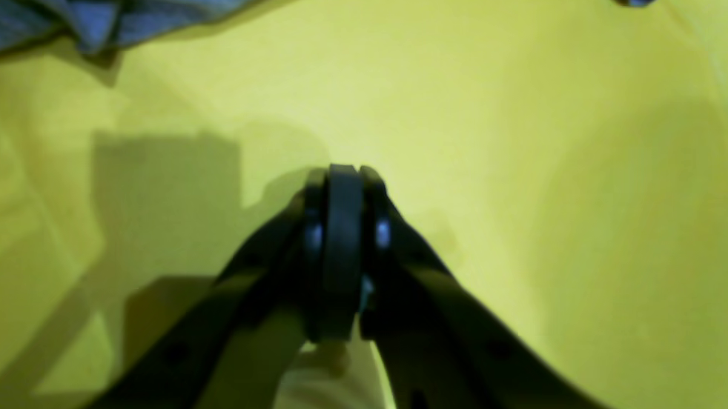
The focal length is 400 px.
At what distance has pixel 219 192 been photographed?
13.2 cm

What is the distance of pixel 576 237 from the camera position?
15.5 centimetres

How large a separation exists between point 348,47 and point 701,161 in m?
0.144

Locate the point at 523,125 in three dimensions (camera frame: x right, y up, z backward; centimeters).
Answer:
(5.8, 2.9, -15.4)

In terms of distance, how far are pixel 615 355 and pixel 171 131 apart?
0.588 feet

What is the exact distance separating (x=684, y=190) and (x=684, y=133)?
22 mm

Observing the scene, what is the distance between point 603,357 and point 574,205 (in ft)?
0.190

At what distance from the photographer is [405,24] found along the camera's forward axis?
0.488 ft

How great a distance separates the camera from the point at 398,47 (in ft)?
0.484

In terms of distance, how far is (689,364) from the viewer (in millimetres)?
159

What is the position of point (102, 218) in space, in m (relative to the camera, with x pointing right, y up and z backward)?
(-0.085, -0.005, -0.124)

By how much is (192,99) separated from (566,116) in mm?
135

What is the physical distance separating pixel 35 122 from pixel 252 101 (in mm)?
69

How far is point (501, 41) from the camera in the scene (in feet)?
0.507

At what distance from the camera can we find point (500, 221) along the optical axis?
0.150 metres

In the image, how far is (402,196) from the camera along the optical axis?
0.471 ft

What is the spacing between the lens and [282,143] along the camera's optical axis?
0.137 m

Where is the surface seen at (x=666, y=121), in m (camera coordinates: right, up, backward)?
(0.116, 0.032, -0.165)
